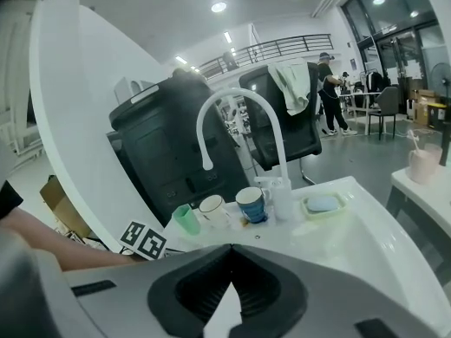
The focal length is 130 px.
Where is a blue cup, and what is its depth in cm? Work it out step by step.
Position in the image: (250, 198)
Edge pixels: (240, 209), (264, 201)
Span in pixels = √((264 - 240)² + (209 - 201)²) = 25 px
Real span ≈ 6.6 cm
Depth = focal length × real span / span in pixels = 130 × 6.6 / 25 = 34.3 cm
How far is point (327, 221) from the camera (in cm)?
28.0
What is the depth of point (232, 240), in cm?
37.7
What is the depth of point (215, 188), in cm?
67.5
